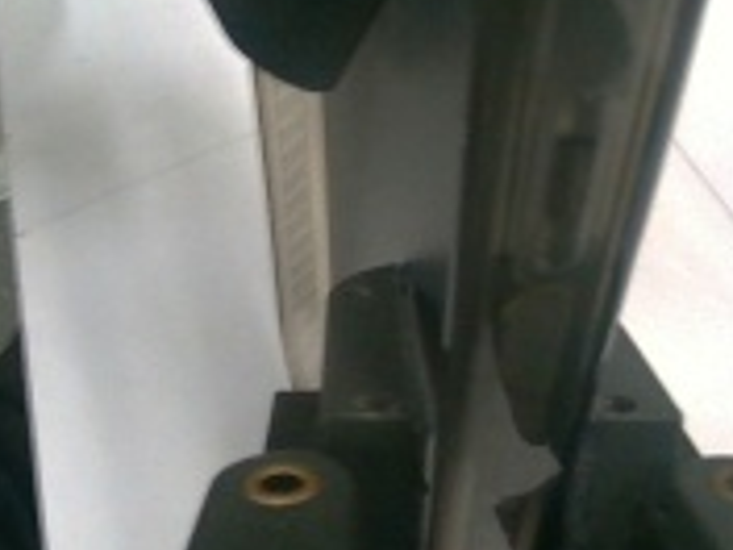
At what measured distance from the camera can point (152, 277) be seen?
28.1cm

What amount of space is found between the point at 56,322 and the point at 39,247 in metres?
0.034

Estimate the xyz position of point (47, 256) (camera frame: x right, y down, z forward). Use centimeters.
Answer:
(-10.4, -0.6, 29.8)

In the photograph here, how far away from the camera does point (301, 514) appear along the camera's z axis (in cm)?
6.8

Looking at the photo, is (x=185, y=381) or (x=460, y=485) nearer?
(x=460, y=485)

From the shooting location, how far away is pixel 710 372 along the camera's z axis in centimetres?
21.8

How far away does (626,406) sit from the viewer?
77 millimetres

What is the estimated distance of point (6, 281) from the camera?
1287 mm

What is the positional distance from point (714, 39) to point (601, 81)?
248 mm

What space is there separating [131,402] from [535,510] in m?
0.197

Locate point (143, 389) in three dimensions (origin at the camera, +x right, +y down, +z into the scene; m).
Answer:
(-0.064, 0.033, 0.259)

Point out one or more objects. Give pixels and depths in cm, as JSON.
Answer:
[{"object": "slab", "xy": [576, 72], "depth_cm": 5.5}]

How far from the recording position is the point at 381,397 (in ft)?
0.266

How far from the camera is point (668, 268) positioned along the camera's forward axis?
0.237 metres

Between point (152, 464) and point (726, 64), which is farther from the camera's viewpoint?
point (726, 64)

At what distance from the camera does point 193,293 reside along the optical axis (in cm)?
27.4

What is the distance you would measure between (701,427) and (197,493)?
0.127 meters

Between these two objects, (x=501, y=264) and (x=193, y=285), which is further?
(x=193, y=285)
